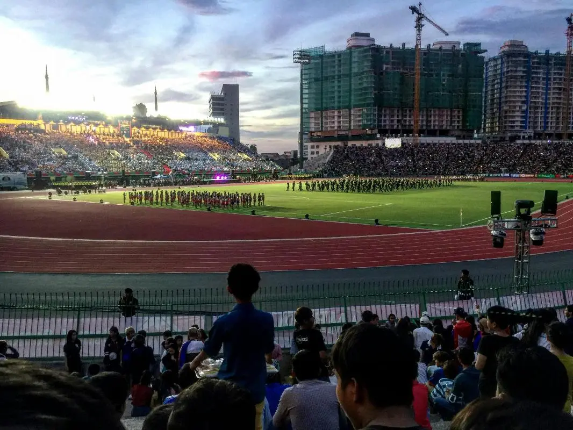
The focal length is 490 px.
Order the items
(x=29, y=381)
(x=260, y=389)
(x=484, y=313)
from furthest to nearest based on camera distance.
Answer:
(x=484, y=313) → (x=260, y=389) → (x=29, y=381)

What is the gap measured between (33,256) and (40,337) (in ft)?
43.1

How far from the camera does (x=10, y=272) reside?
19750mm

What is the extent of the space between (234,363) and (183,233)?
2534 centimetres

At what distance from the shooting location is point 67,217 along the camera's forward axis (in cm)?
3603

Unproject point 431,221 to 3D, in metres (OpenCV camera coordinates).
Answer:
(9.60, 0.41, 32.34)

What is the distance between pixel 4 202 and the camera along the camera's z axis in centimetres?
4756

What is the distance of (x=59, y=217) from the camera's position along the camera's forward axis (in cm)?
3594

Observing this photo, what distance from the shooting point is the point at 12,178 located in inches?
2569

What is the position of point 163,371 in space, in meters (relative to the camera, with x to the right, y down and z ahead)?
(-2.04, 2.58, 8.09)

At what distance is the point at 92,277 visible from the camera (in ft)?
61.8

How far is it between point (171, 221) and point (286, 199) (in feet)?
60.6

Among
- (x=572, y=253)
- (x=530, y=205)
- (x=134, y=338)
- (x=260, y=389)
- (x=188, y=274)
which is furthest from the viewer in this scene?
(x=572, y=253)

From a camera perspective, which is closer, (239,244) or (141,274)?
(141,274)

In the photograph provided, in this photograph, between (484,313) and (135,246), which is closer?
(484,313)

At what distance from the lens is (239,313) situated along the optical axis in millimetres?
4168

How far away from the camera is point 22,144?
7875 centimetres

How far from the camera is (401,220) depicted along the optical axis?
3316 centimetres

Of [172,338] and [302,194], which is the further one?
[302,194]

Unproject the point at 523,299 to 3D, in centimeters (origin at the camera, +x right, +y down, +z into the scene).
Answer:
(677, 240, 1400)

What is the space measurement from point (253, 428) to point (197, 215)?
120 ft

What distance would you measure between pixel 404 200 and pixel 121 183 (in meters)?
46.2

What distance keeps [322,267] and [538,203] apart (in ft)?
102
